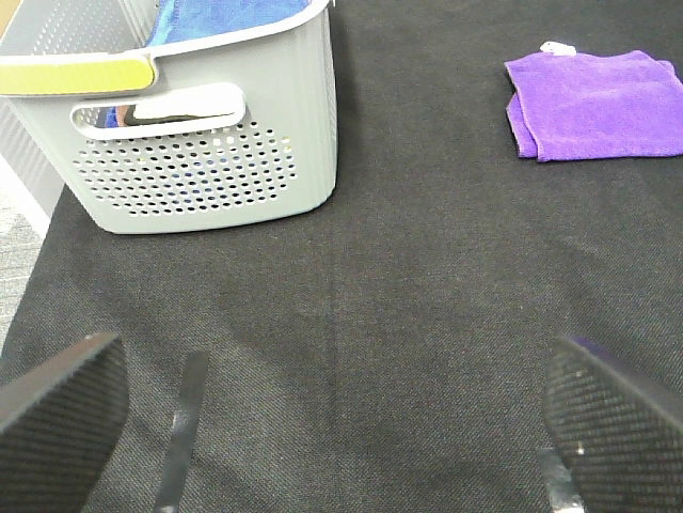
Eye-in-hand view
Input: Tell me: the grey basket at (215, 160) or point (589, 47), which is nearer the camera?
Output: grey basket at (215, 160)
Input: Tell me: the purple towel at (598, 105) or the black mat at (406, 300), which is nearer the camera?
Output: black mat
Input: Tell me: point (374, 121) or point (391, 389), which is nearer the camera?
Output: point (391, 389)
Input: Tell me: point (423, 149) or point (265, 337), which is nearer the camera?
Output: point (265, 337)
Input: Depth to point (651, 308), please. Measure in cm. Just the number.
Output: 39.1
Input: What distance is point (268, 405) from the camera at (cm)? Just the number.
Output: 37.2
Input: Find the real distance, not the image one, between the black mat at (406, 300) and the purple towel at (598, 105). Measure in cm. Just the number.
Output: 29.1
